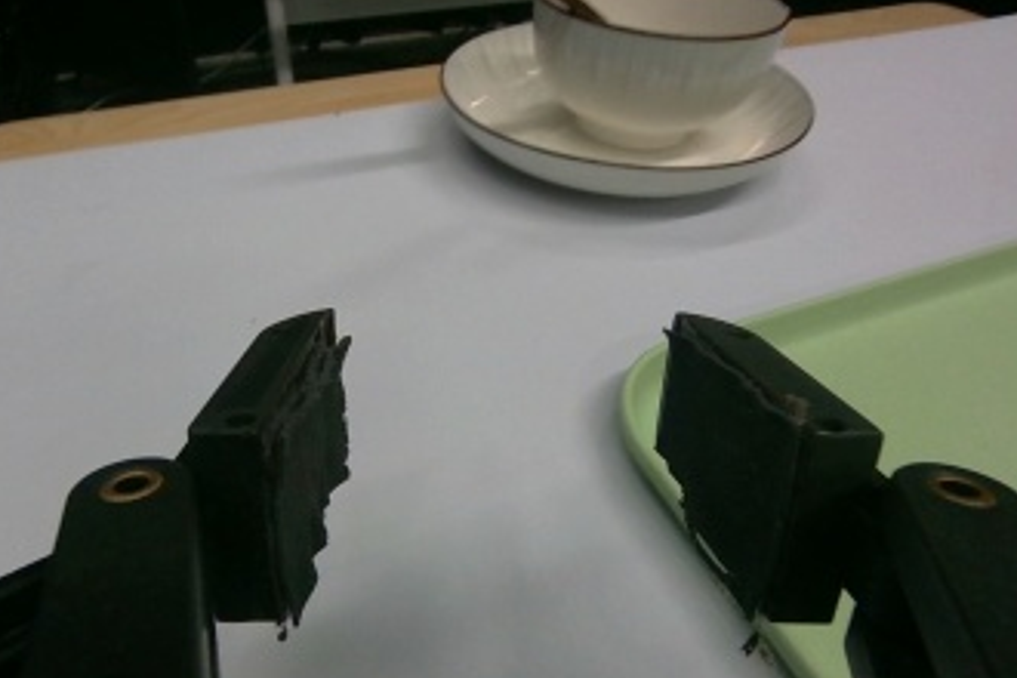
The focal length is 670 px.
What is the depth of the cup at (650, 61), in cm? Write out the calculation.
Actual size ≈ 10.1 cm
Opposite edges: (537, 61), (771, 61)
Size in the image = 771 − 537 = 234 px
Depth = focal length × actual size ÷ size in the image = 670 × 10.1 ÷ 234 = 28.9 cm
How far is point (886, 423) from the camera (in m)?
0.212
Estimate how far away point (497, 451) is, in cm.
20.5
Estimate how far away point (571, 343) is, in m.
0.241
